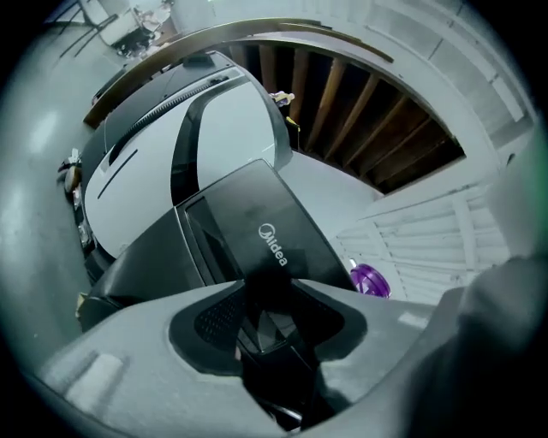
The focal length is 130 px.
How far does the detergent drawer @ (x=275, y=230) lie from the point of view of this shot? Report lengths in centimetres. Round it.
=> Around 12 cm.
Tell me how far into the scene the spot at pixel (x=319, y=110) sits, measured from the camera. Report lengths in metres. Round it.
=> Around 0.98 m.
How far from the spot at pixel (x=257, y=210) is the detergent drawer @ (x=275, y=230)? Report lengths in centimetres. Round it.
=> Around 3 cm.
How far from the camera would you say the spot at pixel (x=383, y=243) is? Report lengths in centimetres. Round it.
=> Around 215 cm.
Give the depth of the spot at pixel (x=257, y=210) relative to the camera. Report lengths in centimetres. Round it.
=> Around 13 cm.
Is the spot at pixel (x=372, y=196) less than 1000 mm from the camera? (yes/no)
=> No.
